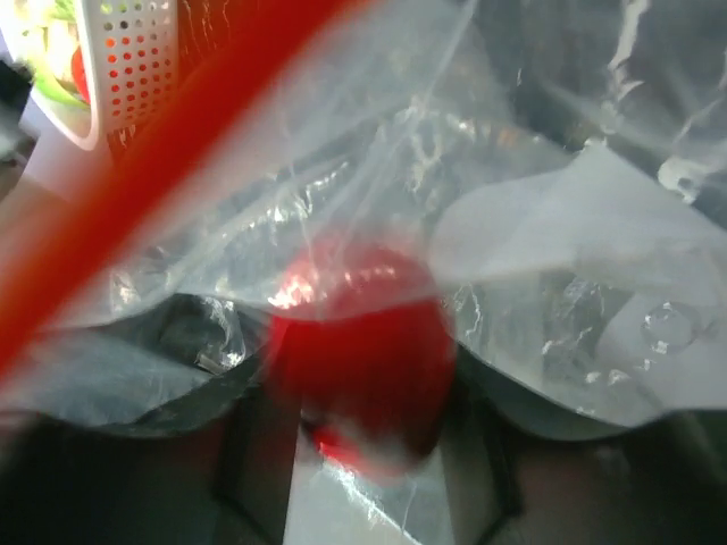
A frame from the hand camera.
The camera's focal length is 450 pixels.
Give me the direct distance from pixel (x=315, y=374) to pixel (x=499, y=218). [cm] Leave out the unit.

14.9

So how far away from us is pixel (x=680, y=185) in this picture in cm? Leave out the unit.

17.2

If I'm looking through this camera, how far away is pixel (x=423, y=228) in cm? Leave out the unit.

25.8

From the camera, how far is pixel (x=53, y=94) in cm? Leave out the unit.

42.0

